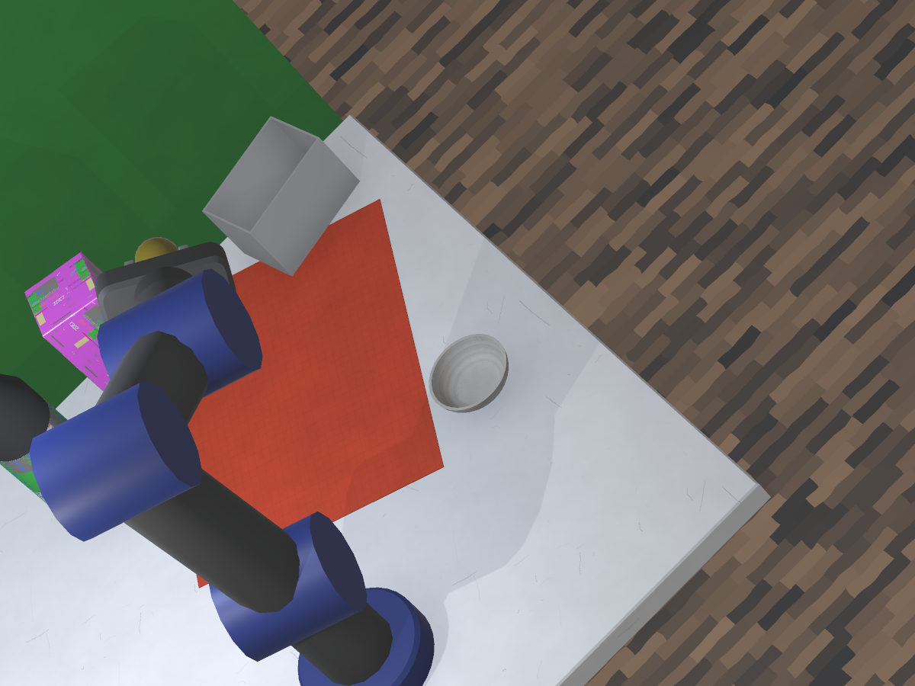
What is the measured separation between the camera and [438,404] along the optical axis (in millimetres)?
3773

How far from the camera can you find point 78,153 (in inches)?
171.32

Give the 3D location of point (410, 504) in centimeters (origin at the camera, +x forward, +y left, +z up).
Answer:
(376.1, 4.5, -15.5)

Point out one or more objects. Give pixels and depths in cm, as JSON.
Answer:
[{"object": "bowl", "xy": [469, 373], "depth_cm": 380.5}]

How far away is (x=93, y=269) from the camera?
3879 millimetres

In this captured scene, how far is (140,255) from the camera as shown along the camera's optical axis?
363.9cm

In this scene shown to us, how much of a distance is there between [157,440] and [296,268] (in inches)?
29.13

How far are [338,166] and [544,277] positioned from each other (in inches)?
28.73

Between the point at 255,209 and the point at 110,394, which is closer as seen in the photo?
the point at 110,394

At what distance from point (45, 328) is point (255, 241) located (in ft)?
0.79

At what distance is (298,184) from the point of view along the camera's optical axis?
395.4cm

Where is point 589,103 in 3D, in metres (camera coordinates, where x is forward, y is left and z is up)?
(4.782, -0.160, 0.291)

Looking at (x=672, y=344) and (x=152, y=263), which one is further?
(x=672, y=344)

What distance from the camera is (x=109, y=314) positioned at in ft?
11.68

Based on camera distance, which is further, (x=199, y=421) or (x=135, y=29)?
(x=135, y=29)

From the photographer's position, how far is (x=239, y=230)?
3950 millimetres

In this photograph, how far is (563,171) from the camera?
474.5cm

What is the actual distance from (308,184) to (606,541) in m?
0.56
